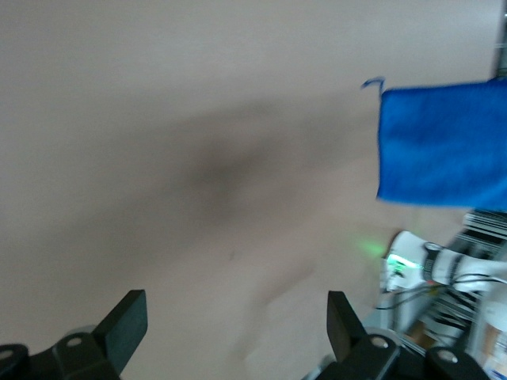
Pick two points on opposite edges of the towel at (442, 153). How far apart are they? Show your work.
Physical size ≈ 14.4 cm
Edges: (442, 86), (442, 205)
Apparent size = 205 - 86 = 119 px
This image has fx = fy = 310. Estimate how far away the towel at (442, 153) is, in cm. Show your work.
Depth = focal length × physical size / apparent size = 310 × 14.4 / 119 = 37.5 cm
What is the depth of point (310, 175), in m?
0.74
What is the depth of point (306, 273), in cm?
81.0
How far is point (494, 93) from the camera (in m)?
0.35
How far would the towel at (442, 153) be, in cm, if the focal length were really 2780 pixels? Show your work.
Depth = focal length × physical size / apparent size = 2780 × 14.4 / 119 = 336.4 cm
